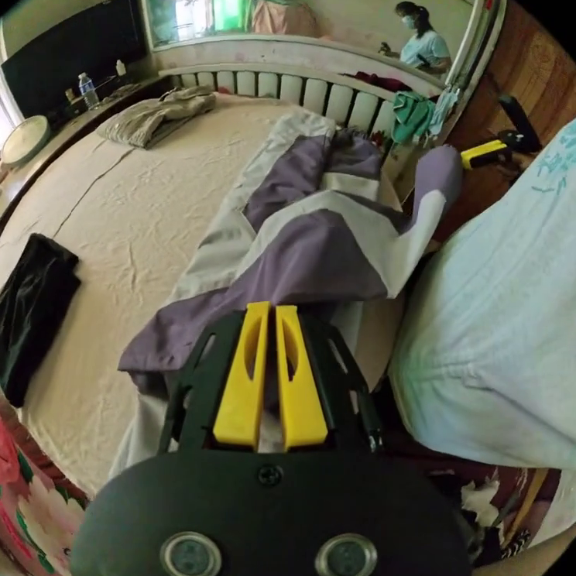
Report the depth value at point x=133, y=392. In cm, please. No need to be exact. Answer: 26 centimetres
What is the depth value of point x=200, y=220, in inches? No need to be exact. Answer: 16 inches
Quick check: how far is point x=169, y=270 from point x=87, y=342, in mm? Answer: 206 millimetres
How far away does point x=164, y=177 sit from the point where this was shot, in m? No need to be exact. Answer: 0.45 metres
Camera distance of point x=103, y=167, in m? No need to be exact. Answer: 0.47 metres
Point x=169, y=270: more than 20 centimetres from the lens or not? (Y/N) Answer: Y
